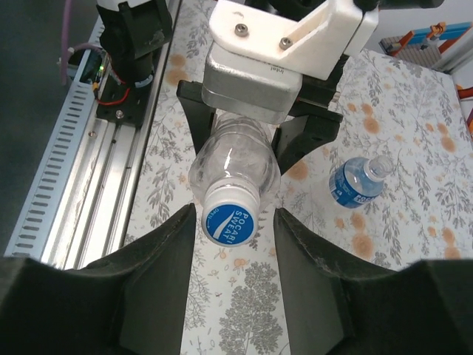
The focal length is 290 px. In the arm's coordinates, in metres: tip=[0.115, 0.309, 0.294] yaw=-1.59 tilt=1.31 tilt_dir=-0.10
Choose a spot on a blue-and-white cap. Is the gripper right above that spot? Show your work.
Blue-and-white cap: pixel (230, 222)
Spot straight below the gripper: (234, 213)
Gap right in the picture ≈ -0.001 m
Gap up in the picture ≈ -0.004 m
Picture right, in the arm's axes = (cos(yaw), sin(yaw)) = (cos(-1.59), sin(-1.59)) = (-0.019, -1.000)
Picture up, in the arm's axes = (-sin(yaw), cos(yaw)) = (1.000, -0.019)
Move = gap right × picture right + gap up × picture up = -0.001 × (-0.019, -1.000) + (-0.004) × (1.000, -0.019) = (-0.004, 0.001) m
Goal = tip + move = (0.115, 0.309) + (-0.004, 0.001) = (0.111, 0.310) m
Distance to move = √((-0.004)² + 0.001²) = 0.004 m
Lined up (within 0.02 m)? 0.004 < 0.02, so yes
